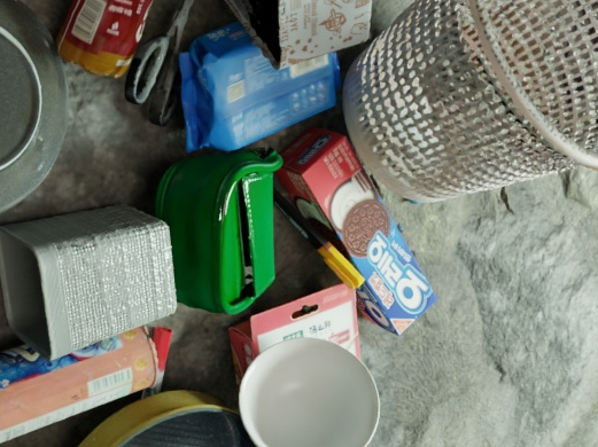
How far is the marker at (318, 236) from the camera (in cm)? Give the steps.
Edges: (276, 188), (361, 287)
Real size parallel to the image plane ≈ 11.5 cm
Size in the image = √((361 - 276)² + (287 - 188)²) = 130 px
Focal length ≈ 1050 px
Depth = focal length × real size / size in the image = 1050 × 11.5 / 130 = 92.9 cm
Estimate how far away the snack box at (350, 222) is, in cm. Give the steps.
Edges: (296, 137), (417, 318)
Real size parallel to the image plane ≈ 19.9 cm
Size in the image = √((417 - 296)² + (318 - 137)²) = 218 px
Depth = focal length × real size / size in the image = 1050 × 19.9 / 218 = 95.8 cm
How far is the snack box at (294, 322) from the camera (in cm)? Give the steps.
Edges: (230, 346), (357, 318)
Real size parallel to the image plane ≈ 11.9 cm
Size in the image = √((357 - 230)² + (346 - 318)²) = 130 px
Depth = focal length × real size / size in the image = 1050 × 11.9 / 130 = 96.1 cm
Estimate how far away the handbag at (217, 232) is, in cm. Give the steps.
Edges: (217, 151), (218, 313)
Real size parallel to the image plane ≈ 13.4 cm
Size in the image = √((218 - 217)² + (313 - 151)²) = 162 px
Depth = focal length × real size / size in the image = 1050 × 13.4 / 162 = 86.9 cm
